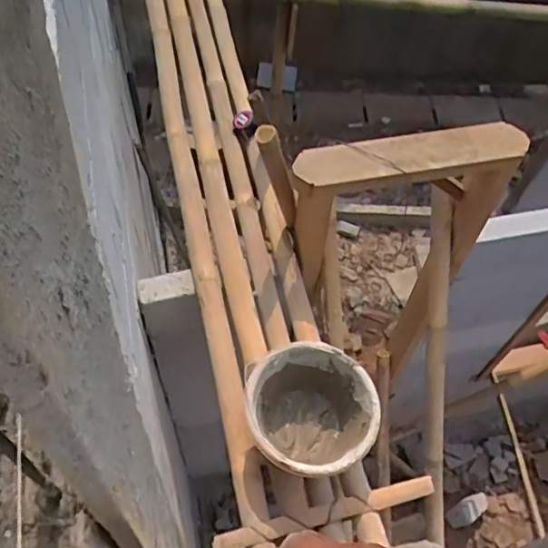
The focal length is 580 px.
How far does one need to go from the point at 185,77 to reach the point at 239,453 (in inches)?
51.01

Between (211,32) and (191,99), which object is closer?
(191,99)

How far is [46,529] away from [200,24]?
2054mm

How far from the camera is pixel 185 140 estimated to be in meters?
1.73

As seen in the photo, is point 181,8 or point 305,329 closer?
point 305,329

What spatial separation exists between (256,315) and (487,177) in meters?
0.66

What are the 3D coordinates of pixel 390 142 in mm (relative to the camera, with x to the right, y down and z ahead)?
(267, -301, 1334)

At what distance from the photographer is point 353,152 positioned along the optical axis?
1.31 m

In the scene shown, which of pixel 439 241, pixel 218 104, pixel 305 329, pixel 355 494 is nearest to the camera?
pixel 355 494

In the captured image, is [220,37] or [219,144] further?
[220,37]

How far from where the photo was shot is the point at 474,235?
1654 mm

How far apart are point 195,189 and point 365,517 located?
97.4 cm

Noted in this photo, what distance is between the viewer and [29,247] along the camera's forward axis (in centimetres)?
23.2

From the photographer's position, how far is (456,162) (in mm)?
1341

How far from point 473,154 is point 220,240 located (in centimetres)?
67.6

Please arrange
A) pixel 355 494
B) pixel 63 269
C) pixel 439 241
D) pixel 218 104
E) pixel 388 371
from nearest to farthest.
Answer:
pixel 63 269 < pixel 355 494 < pixel 439 241 < pixel 218 104 < pixel 388 371

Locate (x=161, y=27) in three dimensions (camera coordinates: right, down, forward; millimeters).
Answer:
(-398, -876, 2069)

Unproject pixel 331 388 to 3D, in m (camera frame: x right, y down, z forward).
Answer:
(0.124, 0.247, 1.252)

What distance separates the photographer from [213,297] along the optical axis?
1.46 meters

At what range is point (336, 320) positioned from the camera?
1.74 meters

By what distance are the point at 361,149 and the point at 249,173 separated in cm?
51.8

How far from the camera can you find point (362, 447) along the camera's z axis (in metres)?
1.10

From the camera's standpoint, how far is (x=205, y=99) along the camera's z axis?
1.88m
